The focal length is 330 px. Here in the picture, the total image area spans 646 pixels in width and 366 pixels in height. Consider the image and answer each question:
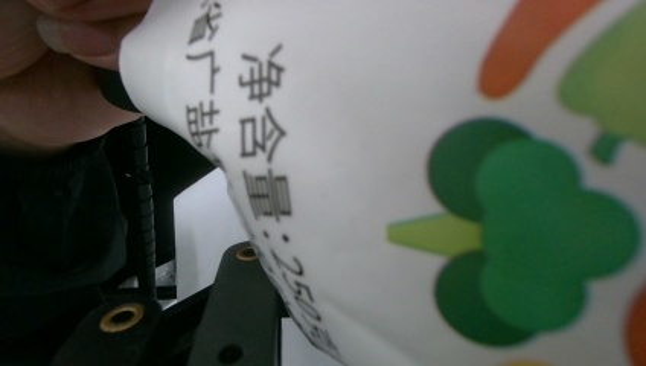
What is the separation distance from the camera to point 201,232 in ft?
1.049

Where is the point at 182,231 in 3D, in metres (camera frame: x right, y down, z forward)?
(-0.144, 0.050, 0.340)

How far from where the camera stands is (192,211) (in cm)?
35.5

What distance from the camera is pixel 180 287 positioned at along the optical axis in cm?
28.1

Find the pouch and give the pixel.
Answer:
(425, 176)

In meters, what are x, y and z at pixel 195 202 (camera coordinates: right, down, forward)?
(-0.140, 0.022, 0.367)

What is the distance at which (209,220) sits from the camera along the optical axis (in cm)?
32.8

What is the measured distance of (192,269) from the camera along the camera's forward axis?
0.289 metres

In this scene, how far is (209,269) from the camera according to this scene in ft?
0.912

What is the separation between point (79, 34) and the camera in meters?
0.099

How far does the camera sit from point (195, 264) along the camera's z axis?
29.1cm
